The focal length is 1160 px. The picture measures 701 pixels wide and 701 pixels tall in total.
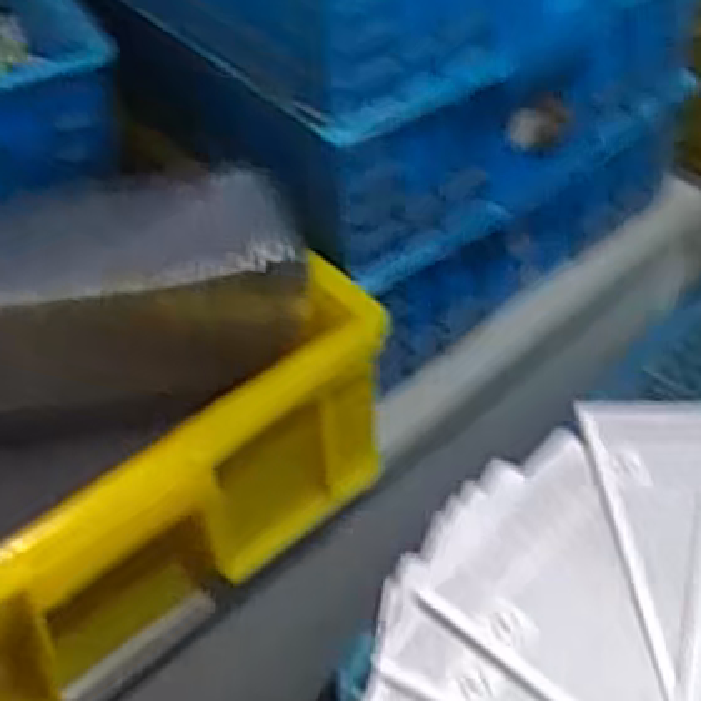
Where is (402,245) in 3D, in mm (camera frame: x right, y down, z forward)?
(33, -67, 731)

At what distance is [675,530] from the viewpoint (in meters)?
0.48

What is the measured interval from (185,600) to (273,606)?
184 millimetres

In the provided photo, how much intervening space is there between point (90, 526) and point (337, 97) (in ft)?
0.85

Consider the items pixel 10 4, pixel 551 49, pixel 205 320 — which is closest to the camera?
pixel 205 320

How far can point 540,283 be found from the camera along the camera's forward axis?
0.88 meters

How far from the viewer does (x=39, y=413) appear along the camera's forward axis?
678 mm

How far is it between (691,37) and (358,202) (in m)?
0.31

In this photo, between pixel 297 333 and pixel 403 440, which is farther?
pixel 403 440

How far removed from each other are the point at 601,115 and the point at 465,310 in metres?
0.17

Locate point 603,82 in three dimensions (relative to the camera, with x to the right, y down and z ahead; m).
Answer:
(0.180, -0.191, 0.802)

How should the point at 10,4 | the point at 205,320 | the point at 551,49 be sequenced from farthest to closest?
the point at 10,4, the point at 551,49, the point at 205,320

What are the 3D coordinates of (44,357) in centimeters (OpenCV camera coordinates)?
(-16.6, 0.2, 66.3)

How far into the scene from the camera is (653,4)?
2.559 feet

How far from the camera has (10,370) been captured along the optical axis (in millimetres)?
666

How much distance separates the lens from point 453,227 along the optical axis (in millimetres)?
752

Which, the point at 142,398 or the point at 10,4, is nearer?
the point at 142,398

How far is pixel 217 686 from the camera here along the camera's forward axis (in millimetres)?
909

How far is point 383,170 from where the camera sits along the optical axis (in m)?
0.69

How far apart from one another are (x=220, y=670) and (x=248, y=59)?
0.47 meters

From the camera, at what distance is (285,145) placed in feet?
2.26

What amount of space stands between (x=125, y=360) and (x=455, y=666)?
0.982 ft

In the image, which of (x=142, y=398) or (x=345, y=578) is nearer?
(x=142, y=398)
